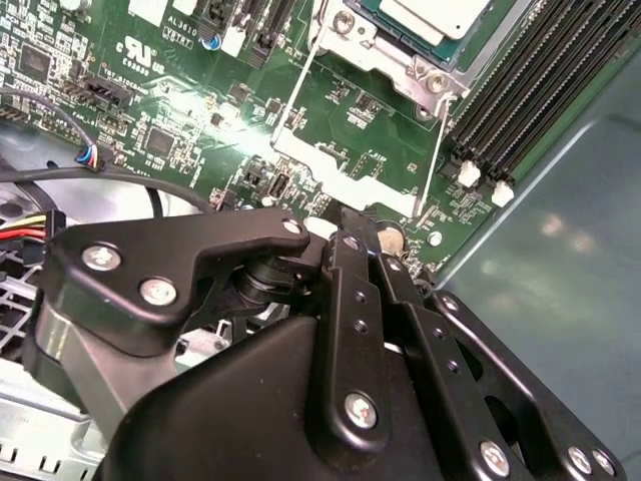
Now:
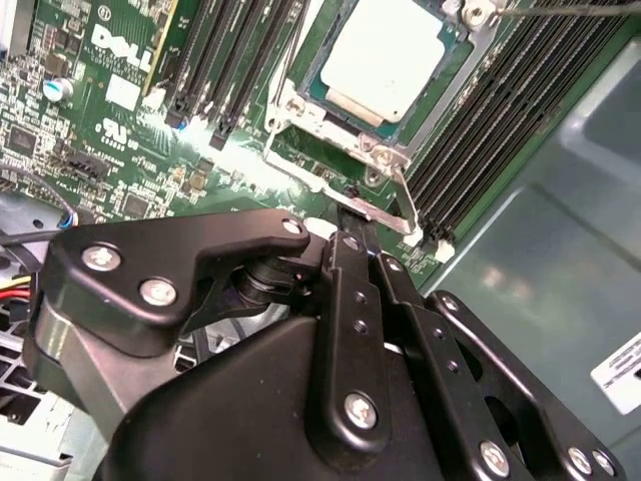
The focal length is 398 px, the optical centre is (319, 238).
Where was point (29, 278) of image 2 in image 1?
[44, 217]
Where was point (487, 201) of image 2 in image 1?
[550, 139]
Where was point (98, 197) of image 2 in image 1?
[119, 132]
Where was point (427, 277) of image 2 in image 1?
[476, 227]
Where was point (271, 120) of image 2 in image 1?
[314, 39]
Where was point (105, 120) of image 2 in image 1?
[127, 39]
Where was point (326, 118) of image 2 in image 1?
[377, 35]
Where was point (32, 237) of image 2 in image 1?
[47, 174]
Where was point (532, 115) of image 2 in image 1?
[613, 33]
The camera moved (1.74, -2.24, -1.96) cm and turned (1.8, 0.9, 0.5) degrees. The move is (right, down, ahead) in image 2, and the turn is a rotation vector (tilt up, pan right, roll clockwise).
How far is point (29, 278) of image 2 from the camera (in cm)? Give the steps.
Same point in image 1: (44, 217)
Lens distortion: small
Corrected for the turn = (44, 217) rotated by (-1.8, -0.9, -0.5) degrees = (35, 232)
Disparity in y = 232 - 278 = -46 px
Pixels from centre = 232 - 238 = -6 px
Depth = (focal length × move down - pixels from centre × move ahead) / disparity = (398 × (-2.24) - (-6) × (-1.96)) / (-46) = (-891.52 - 11.76) / (-46) = -903.28 / (-46) = 19.6 cm
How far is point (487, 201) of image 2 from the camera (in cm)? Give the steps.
Same point in image 1: (550, 139)
Lens distortion: small
Corrected for the turn = (550, 139) rotated by (-1.8, -0.9, -0.5) degrees = (539, 151)
Disparity in x = 539 - 487 = 52 px
Pixels from centre = 539 - 319 = 220 px
Depth = (focal length × move right - pixels from centre × move ahead) / disparity = (398 × 1.74 - 220 × (-1.96)) / 52 = (692.52 - (-431.2)) / 52 = 1123.72 / 52 = 21.6 cm
